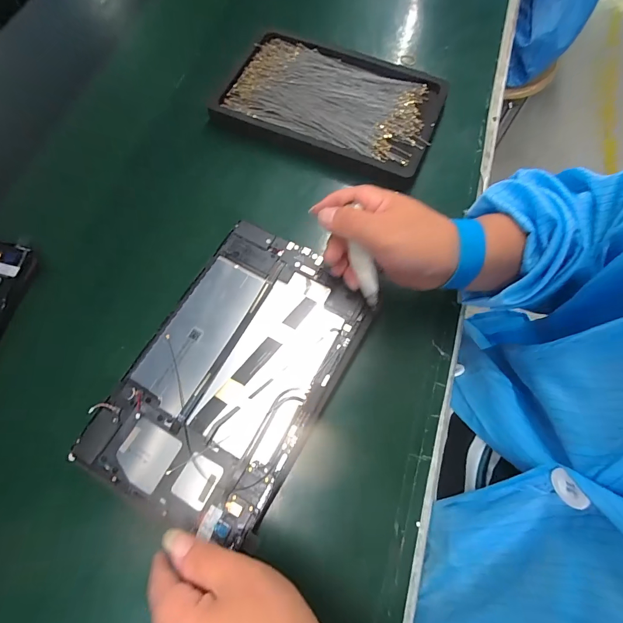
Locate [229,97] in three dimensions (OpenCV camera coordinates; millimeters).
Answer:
(-96, -250, 406)

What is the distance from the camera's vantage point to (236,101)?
1.321 ft

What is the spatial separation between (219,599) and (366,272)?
8.96 inches

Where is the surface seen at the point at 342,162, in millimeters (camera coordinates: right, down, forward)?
(34, -162, 376)

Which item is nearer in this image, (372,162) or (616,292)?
(616,292)

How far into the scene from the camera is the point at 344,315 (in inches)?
11.90

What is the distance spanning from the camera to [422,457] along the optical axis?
0.287m

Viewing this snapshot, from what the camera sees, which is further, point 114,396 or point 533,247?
point 114,396

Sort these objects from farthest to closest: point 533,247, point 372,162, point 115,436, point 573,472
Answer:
point 372,162 → point 115,436 → point 533,247 → point 573,472

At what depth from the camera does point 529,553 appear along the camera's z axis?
191mm

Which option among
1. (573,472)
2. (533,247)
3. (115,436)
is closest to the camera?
(573,472)

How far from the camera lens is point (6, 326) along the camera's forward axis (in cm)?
32.6

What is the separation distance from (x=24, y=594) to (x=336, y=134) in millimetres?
484

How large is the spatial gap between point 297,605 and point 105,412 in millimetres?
194

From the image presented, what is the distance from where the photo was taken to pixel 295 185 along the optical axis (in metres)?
0.408

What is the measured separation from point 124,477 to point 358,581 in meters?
0.193

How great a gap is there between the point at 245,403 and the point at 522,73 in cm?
95.0

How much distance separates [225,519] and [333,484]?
8.5 cm

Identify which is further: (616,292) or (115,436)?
(115,436)

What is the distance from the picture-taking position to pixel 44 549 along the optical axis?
0.882ft

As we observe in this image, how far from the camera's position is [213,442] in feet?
0.877

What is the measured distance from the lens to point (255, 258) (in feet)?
1.051

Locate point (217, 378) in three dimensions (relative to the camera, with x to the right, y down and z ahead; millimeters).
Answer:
(-77, 55, 284)
